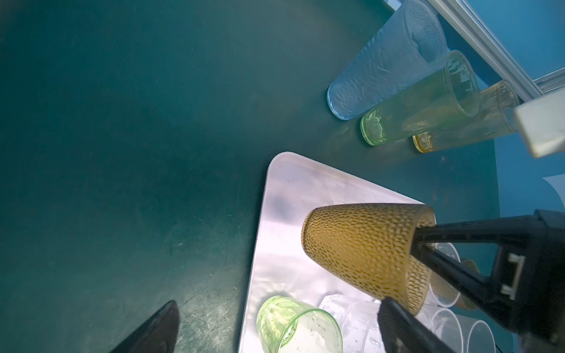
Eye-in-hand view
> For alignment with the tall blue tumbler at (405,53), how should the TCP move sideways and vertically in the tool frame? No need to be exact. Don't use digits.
fourteen centimetres right; twelve centimetres up
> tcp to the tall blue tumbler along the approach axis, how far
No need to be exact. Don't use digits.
twenty centimetres
